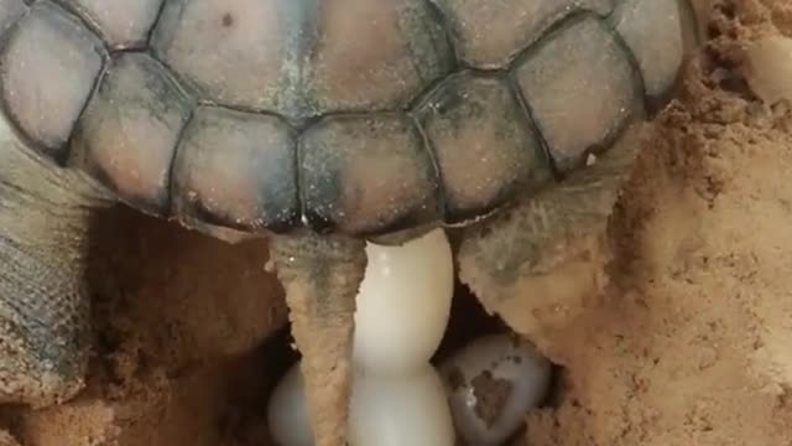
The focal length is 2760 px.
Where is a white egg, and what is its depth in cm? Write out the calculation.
Pixel: (404, 305)
Endpoints: (379, 373), (434, 229)
Size in pixels = √((434 - 379)² + (373 - 229)²) = 154 px
Physical size ≈ 3.1 cm
Distance from the camera = focal length × physical size / size in pixels = 2760 × 3.1 / 154 = 55.6 cm
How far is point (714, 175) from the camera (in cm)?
56.2
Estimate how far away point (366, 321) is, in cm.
55.5
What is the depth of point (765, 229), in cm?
55.6
